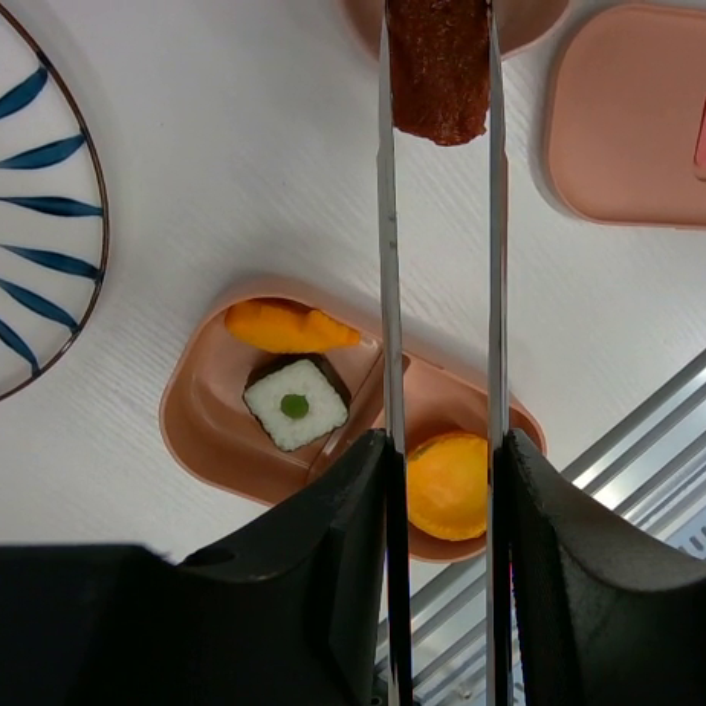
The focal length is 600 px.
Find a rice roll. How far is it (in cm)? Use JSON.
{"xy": [298, 405], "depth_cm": 29.4}
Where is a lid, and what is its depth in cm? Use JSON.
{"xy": [693, 118], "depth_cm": 30.2}
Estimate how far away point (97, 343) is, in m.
0.288
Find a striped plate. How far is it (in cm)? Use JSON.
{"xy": [23, 179], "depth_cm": 25.0}
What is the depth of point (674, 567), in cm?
7.0
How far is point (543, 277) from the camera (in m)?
0.324
